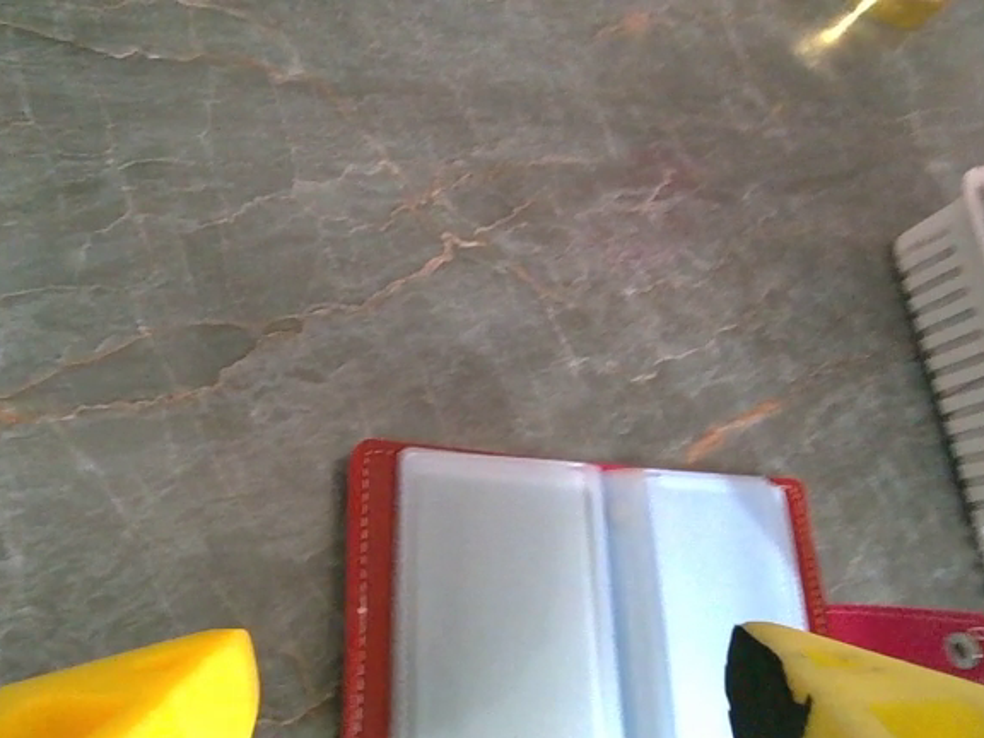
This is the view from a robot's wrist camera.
Prompt: How far do the arm's fingertips sit from the red wallet at 573,634? I need it in millimeters. A rough figure will do. Leave out the unit.
Response: 81

